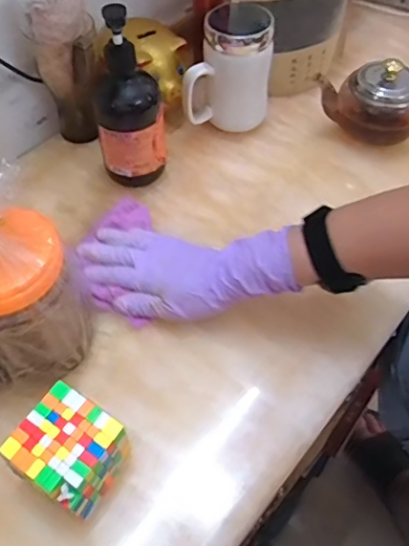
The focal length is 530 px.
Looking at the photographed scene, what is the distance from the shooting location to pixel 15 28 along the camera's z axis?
1.748ft

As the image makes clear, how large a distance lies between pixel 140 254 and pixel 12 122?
0.849 ft

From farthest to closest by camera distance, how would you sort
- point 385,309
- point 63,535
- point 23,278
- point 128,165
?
point 128,165
point 385,309
point 63,535
point 23,278

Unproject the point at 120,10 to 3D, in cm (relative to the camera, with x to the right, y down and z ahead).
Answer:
(-7.5, -23.4, 45.5)

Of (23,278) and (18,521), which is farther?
(18,521)

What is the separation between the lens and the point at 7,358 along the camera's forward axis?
412 millimetres

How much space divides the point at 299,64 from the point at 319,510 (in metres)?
0.654

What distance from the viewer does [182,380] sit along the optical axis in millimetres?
471

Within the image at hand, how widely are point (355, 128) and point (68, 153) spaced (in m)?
0.350

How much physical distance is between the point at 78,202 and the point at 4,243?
9.33 inches

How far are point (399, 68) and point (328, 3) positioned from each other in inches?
5.01

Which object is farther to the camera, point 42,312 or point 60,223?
point 60,223

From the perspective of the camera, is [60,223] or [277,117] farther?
[277,117]

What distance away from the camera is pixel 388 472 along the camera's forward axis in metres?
0.804

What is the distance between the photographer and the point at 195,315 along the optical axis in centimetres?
47.1

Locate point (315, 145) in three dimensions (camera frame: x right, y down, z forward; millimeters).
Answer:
(136, -156, 642)

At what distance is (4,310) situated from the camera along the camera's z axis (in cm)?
36.9

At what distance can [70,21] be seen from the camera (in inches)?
20.07

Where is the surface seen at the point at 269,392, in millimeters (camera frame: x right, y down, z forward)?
(55, 101, 464)

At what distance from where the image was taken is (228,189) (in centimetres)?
60.6

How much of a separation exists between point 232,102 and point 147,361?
0.330 metres

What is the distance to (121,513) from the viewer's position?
41.3cm

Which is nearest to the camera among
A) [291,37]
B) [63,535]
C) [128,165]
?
[63,535]
